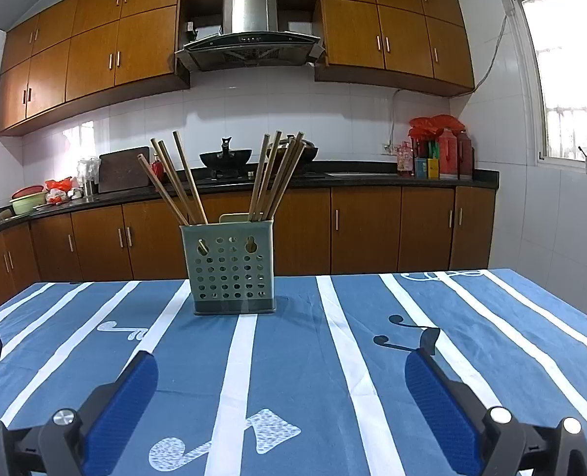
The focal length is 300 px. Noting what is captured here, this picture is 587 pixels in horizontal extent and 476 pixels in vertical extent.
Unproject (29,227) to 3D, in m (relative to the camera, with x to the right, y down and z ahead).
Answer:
(-1.664, -0.124, 1.358)

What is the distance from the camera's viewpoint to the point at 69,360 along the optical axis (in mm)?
291

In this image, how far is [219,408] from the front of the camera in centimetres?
24.4

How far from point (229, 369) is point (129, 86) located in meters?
1.889

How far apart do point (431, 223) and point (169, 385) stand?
1.693 m

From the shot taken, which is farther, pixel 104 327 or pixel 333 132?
pixel 333 132

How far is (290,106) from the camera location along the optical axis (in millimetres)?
1955

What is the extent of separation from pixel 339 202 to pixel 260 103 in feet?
3.113

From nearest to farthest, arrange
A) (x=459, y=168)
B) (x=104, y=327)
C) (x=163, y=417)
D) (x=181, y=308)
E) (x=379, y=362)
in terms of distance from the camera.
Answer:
(x=163, y=417) < (x=379, y=362) < (x=104, y=327) < (x=181, y=308) < (x=459, y=168)

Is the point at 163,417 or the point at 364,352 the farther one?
the point at 364,352

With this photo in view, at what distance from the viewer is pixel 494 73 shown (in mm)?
1454

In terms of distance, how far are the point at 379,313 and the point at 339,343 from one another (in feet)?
0.349

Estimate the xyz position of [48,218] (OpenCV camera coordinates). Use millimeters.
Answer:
(-1471, -163, 1371)

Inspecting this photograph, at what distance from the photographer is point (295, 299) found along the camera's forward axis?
0.487m

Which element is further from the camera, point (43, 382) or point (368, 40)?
point (368, 40)

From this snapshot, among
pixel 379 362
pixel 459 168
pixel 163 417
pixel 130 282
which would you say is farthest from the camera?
pixel 459 168

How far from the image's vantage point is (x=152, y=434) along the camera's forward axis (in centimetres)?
20.3

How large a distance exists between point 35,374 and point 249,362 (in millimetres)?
291

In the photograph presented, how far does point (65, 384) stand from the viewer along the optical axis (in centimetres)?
24.3

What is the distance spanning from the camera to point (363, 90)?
6.486 ft

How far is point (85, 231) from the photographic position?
4.682 ft

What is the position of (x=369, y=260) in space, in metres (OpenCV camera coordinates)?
(0.430, 0.125, 1.666)

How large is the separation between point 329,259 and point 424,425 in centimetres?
142.7
